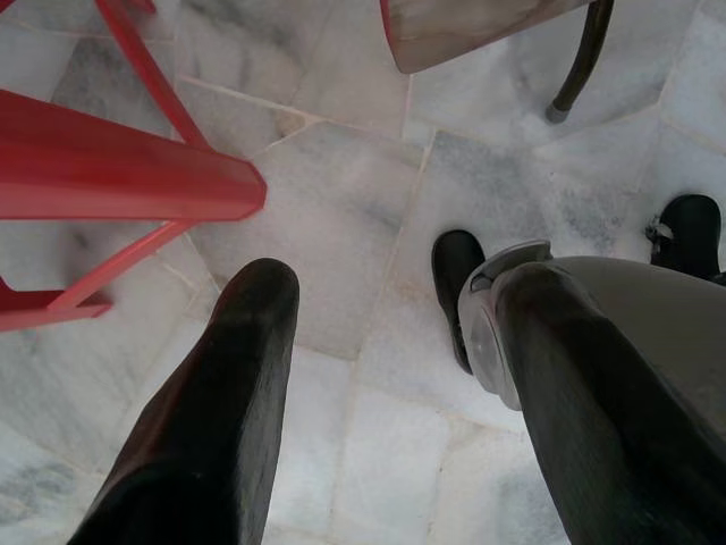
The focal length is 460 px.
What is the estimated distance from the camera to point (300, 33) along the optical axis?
1.988 feet

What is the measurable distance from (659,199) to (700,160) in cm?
6.6

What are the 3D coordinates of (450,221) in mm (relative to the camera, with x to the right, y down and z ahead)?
(112, -68, 622)

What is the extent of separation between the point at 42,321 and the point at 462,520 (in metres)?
0.621

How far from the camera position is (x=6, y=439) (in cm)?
73.2

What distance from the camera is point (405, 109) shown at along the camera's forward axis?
607 millimetres

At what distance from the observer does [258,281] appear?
93 mm

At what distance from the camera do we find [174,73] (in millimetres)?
629

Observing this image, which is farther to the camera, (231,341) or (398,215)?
(398,215)

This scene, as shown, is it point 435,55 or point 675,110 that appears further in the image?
point 675,110

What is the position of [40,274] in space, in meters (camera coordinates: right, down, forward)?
(-0.484, 0.002, 0.679)

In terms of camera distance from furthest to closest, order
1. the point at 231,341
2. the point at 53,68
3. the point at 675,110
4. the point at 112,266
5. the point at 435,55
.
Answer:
the point at 53,68, the point at 675,110, the point at 112,266, the point at 435,55, the point at 231,341

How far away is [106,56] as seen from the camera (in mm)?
633

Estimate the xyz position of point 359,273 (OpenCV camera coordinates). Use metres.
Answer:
(-0.011, 0.000, 0.641)

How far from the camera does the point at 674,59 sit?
22.50 inches

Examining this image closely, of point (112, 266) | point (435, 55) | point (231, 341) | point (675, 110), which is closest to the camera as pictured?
point (231, 341)

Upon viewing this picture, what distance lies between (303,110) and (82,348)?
0.483m

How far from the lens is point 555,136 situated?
596 millimetres

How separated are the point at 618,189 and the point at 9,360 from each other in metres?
0.919

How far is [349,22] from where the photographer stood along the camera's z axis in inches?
23.52

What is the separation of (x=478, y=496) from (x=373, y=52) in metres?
0.632

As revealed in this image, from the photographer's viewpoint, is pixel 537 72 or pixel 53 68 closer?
pixel 537 72

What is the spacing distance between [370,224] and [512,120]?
0.749 ft
